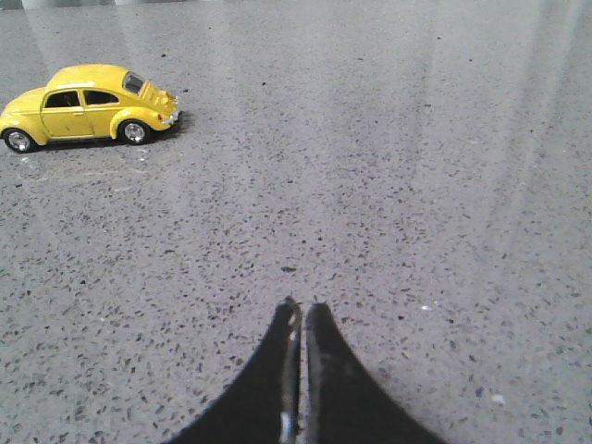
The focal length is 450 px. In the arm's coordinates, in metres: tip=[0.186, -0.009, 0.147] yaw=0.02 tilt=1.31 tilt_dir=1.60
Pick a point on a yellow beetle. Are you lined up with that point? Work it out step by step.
Yellow beetle: at (89, 101)
Where the gripper would land if it went straight down: (310, 416)
Error right in the image ≈ -0.120 m
Error up in the image ≈ 0.184 m
Image right, in the arm's axes = (cos(yaw), sin(yaw)) = (cos(0.02), sin(0.02)) = (1.000, 0.020)
Image up, in the arm's axes = (-sin(yaw), cos(yaw)) = (-0.020, 1.000)
Move = error right · image right + error up · image up = -0.120 · (1.000, 0.020) + 0.184 · (-0.020, 1.000) = (-0.124, 0.182) m
Target = tip + move = (0.186, -0.009) + (-0.124, 0.182) = (0.062, 0.173) m
Length of the move = √((-0.124)² + 0.182²) = 0.220 m
Lined up (within 0.02 m)? 0.220 ≥ 0.02, so no
